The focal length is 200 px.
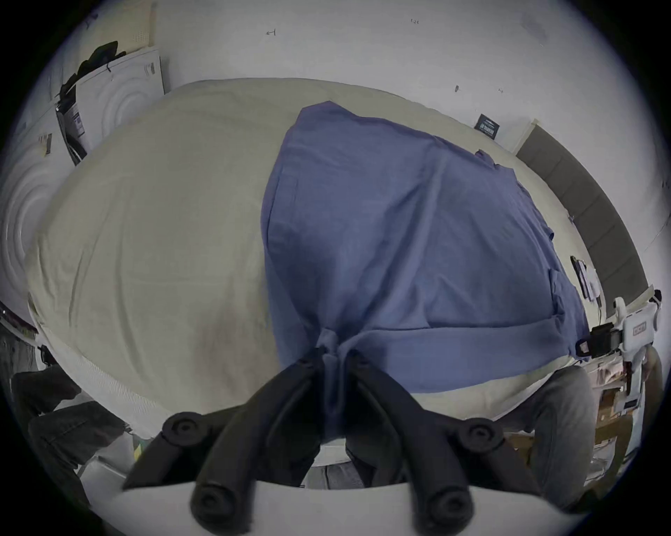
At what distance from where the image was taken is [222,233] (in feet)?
0.488

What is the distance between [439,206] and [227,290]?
0.804 feet

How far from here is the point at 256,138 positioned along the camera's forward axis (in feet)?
0.751

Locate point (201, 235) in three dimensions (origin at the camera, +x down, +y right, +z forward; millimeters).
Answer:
(-29, -116, 144)

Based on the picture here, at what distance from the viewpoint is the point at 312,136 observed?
0.802ft

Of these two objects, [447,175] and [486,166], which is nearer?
[447,175]

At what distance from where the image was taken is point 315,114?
27.6cm

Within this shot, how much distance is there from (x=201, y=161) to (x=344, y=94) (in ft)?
1.734

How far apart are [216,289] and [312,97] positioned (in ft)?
1.690

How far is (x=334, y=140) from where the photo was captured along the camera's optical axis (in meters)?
0.248

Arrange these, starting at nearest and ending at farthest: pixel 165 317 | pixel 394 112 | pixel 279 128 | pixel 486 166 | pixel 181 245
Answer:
pixel 165 317, pixel 181 245, pixel 279 128, pixel 486 166, pixel 394 112

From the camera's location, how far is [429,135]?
0.305 m

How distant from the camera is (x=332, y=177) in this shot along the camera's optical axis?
0.678 feet

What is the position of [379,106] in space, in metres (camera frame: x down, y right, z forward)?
(-0.466, 0.123, 0.435)

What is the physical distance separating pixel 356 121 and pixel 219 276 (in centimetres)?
32.9

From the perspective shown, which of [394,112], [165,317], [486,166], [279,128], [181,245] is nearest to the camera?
[165,317]

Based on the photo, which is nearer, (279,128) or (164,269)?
(164,269)

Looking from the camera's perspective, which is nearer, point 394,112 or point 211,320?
point 211,320

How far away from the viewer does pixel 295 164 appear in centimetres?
20.8

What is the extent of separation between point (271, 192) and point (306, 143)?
0.109 meters

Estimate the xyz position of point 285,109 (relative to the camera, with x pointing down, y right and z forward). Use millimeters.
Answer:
(-318, -101, 302)

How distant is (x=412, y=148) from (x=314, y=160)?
17.6 cm

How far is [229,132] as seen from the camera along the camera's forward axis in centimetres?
23.3
